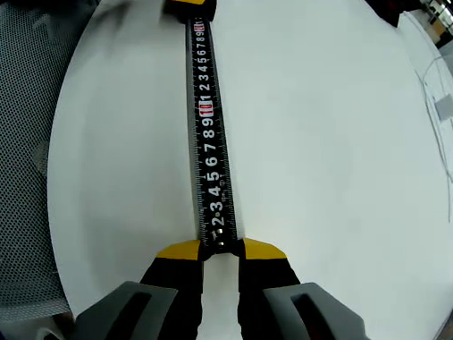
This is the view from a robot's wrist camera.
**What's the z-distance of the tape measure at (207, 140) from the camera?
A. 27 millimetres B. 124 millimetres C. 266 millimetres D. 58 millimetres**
B

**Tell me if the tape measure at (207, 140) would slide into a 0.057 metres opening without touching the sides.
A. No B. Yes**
B

